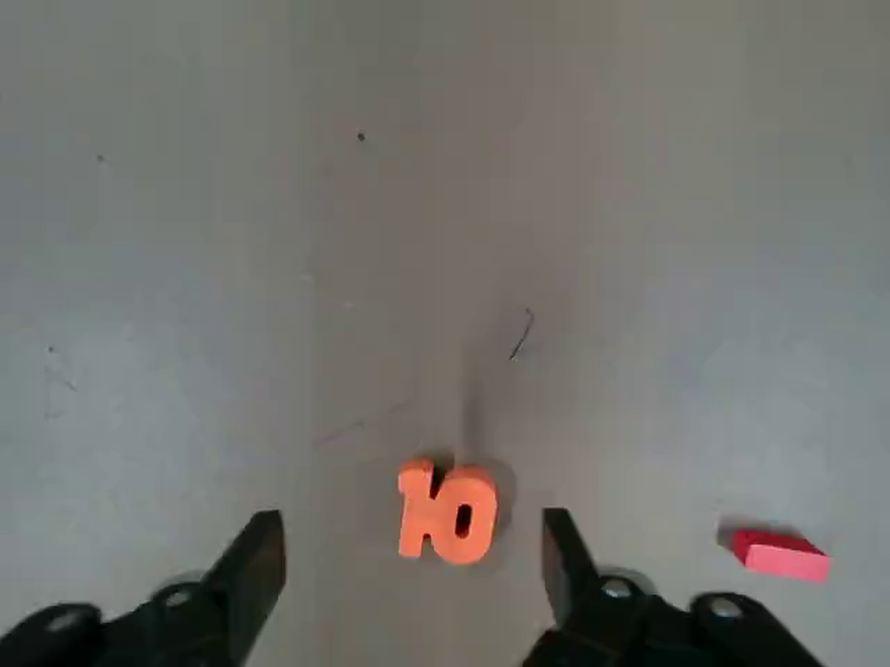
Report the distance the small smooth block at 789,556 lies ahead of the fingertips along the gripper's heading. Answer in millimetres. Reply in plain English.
To be level with the small smooth block at 789,556, the gripper must still advance 50 mm.
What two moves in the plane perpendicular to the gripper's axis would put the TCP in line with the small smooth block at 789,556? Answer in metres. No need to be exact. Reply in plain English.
The sideways and vertical offset from the gripper's axis to the small smooth block at 789,556 is 0.14 m right and 0.04 m down.
